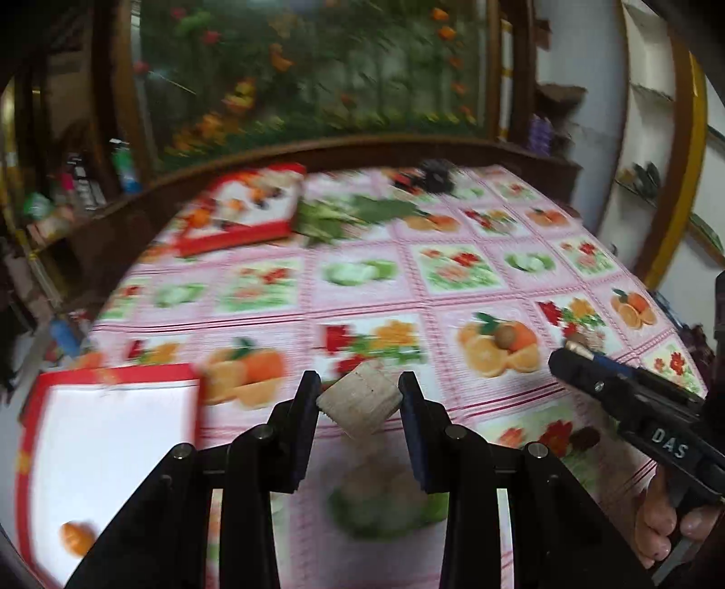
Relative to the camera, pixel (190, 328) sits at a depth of 27.6 cm.
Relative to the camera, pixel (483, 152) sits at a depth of 116.6 cm.
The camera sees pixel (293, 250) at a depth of 37.7 cm.
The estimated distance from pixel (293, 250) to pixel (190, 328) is 17.6 cm.
